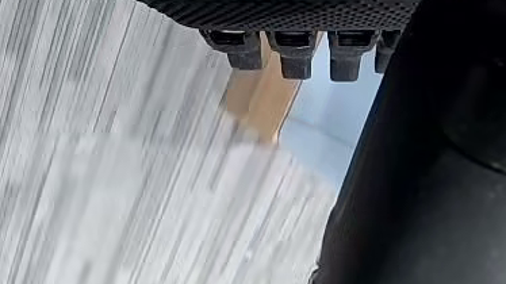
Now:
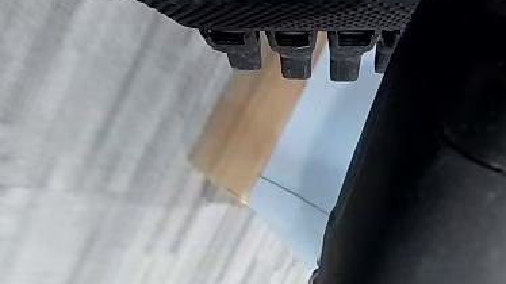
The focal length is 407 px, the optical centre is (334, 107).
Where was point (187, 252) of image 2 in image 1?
[221, 188]
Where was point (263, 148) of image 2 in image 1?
[288, 91]
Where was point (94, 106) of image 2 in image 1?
[143, 61]
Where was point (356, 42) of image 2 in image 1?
on the gripper
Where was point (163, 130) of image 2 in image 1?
[198, 81]
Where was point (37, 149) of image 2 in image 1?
[101, 101]
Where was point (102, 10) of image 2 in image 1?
out of view
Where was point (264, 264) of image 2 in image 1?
[285, 199]
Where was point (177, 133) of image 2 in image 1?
[210, 83]
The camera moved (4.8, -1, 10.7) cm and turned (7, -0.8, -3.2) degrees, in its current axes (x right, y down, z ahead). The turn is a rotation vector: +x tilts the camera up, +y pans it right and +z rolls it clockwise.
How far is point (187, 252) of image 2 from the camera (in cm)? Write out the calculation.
Same point in image 1: (221, 188)
Lens distortion: small
With the camera's turn undone = (221, 188) rotated by (-7, 0.8, 3.2) degrees = (218, 234)
Shift in x = 218 - 187 = 31 px
Pixels from centre = 218 - 334 = -116 px
Depth = (focal length * move right - pixels from centre * move ahead) / shift = (407 * 4.8 - (-116) * 10.7) / 31 = (1953.6 - (-1241.2)) / 31 = 3194.8 / 31 = 103.1 cm
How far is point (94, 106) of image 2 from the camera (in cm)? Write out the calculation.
Same point in image 1: (143, 61)
Lens distortion: small
With the camera's turn undone = (143, 61) rotated by (-7, 0.8, 3.2) degrees = (153, 101)
Shift in x = 153 - 94 = 59 px
Pixels from centre = 153 - 334 = -181 px
Depth = (focal length * move right - pixels from centre * move ahead) / shift = (407 * 4.8 - (-181) * 10.7) / 59 = (1953.6 - (-1936.7)) / 59 = 3890.3 / 59 = 65.9 cm
